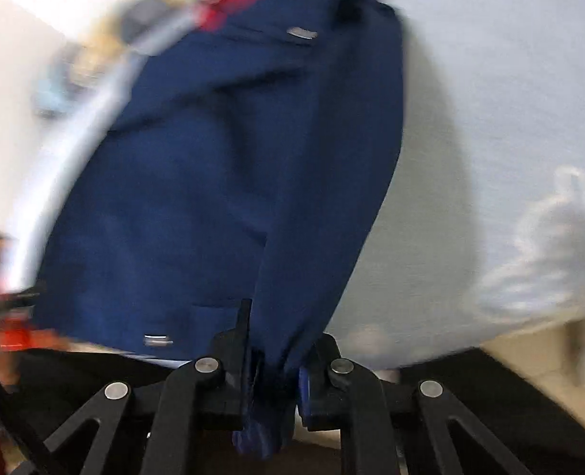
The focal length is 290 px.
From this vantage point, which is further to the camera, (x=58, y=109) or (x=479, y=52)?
(x=58, y=109)

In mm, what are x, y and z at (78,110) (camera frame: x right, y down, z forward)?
(-719, -436, 736)

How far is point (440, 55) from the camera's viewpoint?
0.563 ft

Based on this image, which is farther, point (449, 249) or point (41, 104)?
point (41, 104)

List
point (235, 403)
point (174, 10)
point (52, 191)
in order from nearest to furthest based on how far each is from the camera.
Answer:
point (235, 403) → point (52, 191) → point (174, 10)

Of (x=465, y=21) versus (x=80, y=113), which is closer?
(x=465, y=21)

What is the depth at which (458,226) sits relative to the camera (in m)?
0.138

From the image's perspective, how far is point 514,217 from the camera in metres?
0.123

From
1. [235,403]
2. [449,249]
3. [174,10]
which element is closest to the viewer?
[235,403]

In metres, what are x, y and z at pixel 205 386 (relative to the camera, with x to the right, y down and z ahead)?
(-0.023, 0.040, 0.069)

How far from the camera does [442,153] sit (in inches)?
6.02

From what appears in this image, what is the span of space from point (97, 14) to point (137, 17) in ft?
2.528

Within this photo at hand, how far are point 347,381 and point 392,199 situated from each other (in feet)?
0.371

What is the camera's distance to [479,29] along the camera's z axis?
0.536ft

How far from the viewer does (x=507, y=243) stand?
0.122 m

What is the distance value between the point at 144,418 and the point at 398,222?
14.6 cm

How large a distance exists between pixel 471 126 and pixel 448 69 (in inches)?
2.15

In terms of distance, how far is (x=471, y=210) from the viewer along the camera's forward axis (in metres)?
0.137

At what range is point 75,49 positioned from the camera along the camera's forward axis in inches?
27.85

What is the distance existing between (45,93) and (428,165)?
4.567 feet

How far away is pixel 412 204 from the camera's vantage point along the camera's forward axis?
0.502 feet

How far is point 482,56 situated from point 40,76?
64.48 inches

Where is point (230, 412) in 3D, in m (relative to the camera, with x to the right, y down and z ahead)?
(-0.015, 0.044, 0.063)
